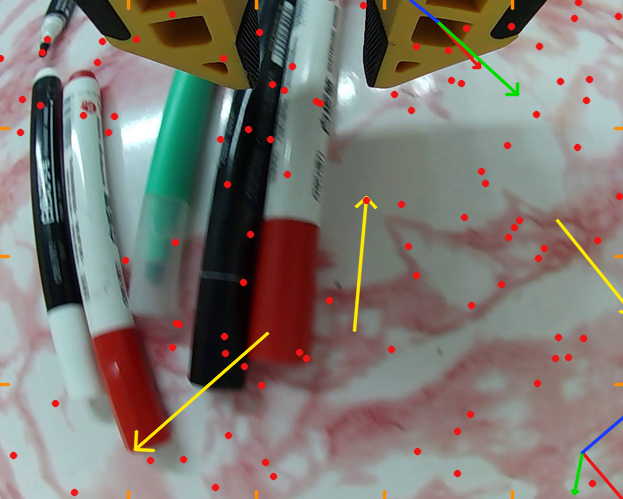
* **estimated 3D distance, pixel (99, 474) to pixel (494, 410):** 5 in.
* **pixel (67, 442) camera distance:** 4 in.
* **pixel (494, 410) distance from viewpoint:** 4 in.
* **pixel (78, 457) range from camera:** 4 in.
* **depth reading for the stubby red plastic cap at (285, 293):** 4 in.
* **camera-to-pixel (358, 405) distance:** 4 in.
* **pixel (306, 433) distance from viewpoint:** 4 in.
